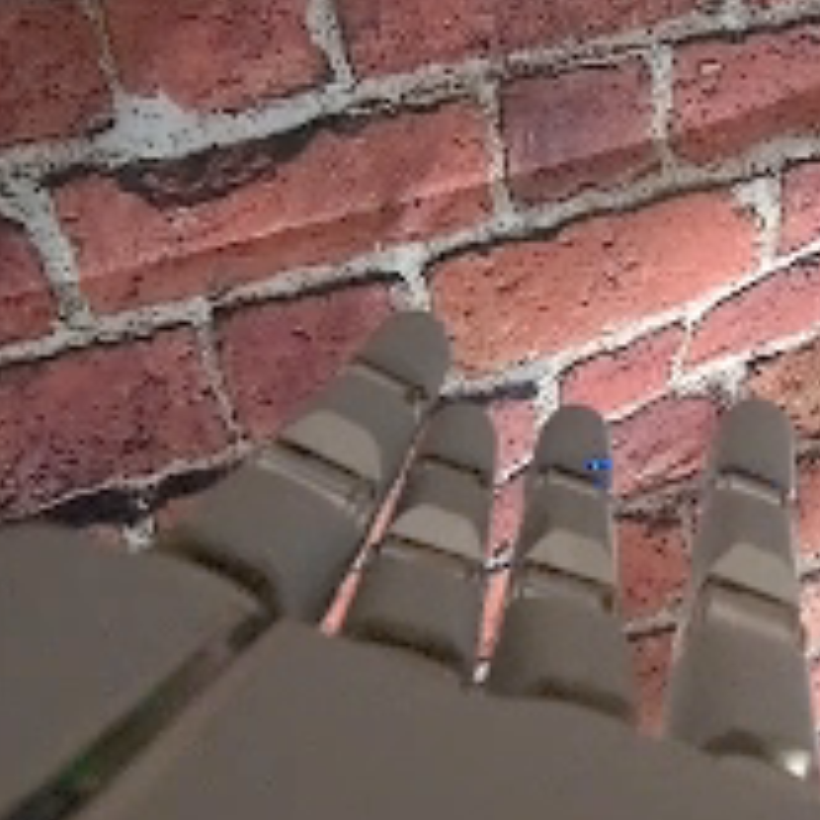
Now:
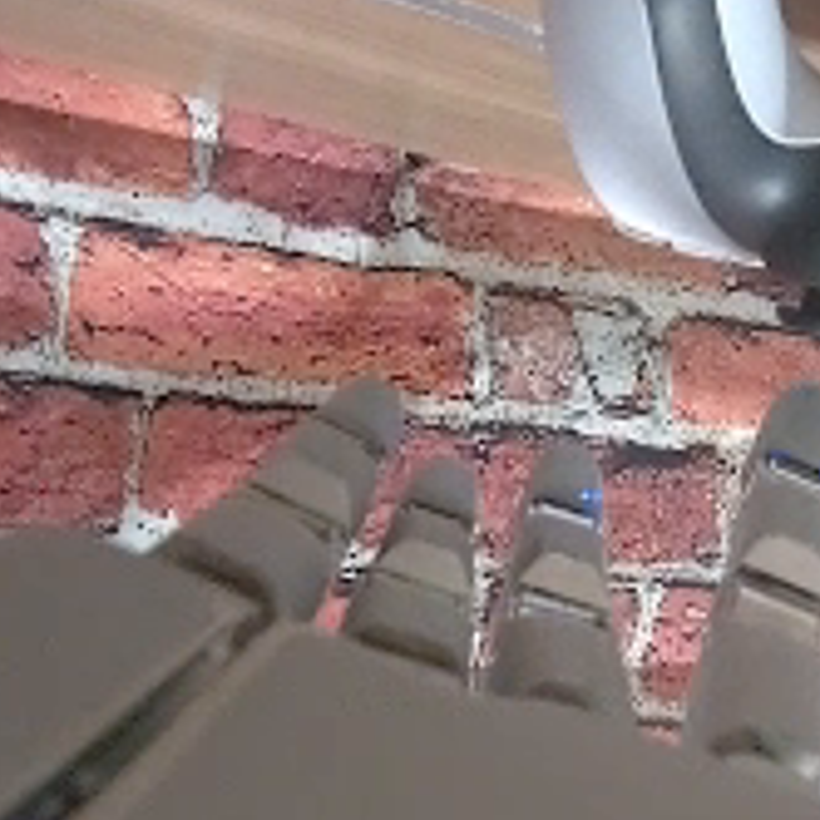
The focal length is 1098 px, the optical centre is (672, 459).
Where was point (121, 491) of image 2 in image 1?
[102, 82]
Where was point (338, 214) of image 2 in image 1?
out of view
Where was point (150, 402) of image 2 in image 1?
out of view
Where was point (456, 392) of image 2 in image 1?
out of view
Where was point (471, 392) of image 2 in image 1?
out of view
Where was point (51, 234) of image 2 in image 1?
out of view
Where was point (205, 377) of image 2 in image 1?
out of view
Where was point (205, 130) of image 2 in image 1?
out of view
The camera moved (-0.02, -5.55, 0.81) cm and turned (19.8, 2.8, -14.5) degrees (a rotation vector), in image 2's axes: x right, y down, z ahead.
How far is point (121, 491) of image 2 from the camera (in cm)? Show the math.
Match in image 1: (102, 82)
Lens distortion: small, but non-square pixels can throw off triangulation
Depth ≈ 48.0 cm
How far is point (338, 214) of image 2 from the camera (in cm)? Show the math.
Match in image 1: out of view, so can't triangulate
Depth ≈ 52.6 cm
